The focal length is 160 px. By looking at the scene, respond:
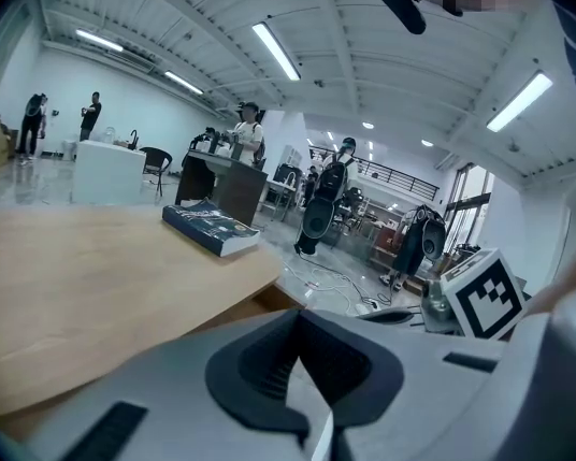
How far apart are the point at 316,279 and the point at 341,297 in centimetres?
27.7

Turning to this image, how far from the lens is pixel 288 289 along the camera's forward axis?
45.23 inches

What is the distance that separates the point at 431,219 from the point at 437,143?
2.100 meters

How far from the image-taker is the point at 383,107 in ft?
7.823

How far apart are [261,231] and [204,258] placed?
1.990m

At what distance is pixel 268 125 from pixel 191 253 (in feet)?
14.806

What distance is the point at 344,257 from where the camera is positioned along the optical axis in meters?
2.608

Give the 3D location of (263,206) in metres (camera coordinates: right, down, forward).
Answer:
(-0.553, -0.540, 3.657)

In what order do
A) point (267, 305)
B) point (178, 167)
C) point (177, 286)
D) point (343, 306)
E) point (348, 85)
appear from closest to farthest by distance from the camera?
point (177, 286) < point (267, 305) < point (343, 306) < point (348, 85) < point (178, 167)

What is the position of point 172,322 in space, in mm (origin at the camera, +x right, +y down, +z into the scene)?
(-146, 115, 164)

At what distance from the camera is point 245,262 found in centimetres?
38.6

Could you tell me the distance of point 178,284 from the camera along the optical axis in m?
0.233

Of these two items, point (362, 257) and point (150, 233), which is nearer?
point (150, 233)

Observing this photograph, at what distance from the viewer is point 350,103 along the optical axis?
8.853 ft

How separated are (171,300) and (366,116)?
3879mm

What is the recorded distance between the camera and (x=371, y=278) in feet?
6.530

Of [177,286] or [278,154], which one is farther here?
[278,154]

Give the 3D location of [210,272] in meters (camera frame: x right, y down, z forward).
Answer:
(-0.153, 0.082, 0.297)

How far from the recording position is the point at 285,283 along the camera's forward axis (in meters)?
1.219

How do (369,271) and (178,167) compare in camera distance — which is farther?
(178,167)

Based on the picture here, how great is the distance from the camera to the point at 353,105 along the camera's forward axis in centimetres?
249.8

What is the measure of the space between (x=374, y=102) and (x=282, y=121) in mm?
2120

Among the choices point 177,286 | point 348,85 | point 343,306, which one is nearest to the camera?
point 177,286
